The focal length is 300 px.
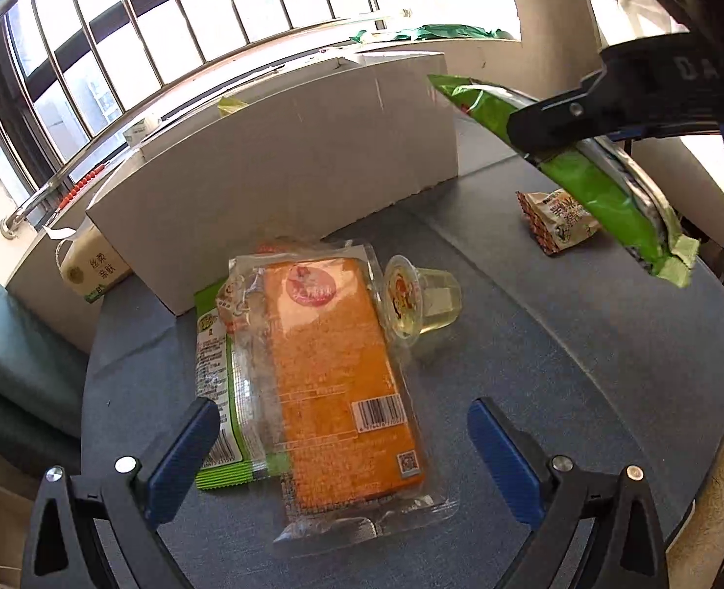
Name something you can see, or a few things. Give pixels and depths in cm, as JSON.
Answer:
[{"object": "tissue pack", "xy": [91, 271], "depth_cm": 25.7}, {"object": "jelly cup", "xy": [420, 295], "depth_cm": 14.1}, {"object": "small brown snack bag", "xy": [556, 220], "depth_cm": 17.9}, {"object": "orange cake pack", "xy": [331, 370], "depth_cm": 12.6}]

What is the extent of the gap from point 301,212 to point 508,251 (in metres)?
0.150

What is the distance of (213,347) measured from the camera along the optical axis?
167 millimetres

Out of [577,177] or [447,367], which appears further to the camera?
[447,367]

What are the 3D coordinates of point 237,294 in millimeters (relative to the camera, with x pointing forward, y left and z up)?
(157, 69, 1)

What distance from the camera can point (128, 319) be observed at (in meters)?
0.237

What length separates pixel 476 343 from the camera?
15.1 cm

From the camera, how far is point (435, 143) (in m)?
0.224

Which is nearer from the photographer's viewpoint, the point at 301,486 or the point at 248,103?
the point at 301,486

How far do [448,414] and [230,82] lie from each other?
39.71 inches

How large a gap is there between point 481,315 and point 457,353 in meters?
0.028

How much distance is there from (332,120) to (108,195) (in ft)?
0.512

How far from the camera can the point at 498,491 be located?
0.102 m

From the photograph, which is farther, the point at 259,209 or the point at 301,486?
the point at 259,209

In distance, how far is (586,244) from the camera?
0.581 feet

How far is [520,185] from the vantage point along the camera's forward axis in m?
0.234

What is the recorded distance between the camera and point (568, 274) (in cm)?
16.5

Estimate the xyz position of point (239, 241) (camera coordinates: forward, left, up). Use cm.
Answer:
(20.5, 8.9, 4.0)
